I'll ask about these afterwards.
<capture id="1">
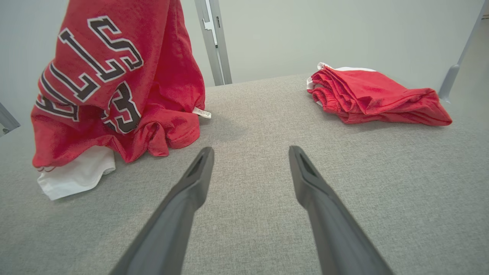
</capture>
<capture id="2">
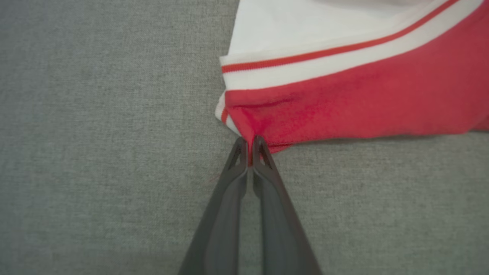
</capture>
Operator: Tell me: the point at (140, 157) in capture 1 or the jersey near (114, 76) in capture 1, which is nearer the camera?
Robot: The jersey near (114, 76) in capture 1
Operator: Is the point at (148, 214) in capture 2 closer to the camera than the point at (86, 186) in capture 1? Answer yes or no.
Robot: Yes
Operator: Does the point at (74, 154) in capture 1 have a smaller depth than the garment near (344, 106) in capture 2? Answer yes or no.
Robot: No
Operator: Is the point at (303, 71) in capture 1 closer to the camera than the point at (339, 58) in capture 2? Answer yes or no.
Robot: No
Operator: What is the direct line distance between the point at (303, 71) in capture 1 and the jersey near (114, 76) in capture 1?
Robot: 73.3 centimeters
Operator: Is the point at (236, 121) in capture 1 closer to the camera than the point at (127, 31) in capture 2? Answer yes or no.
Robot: No
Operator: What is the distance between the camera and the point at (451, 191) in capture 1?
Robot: 19.1 centimeters
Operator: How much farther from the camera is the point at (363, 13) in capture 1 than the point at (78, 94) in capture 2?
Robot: 55.7 centimeters
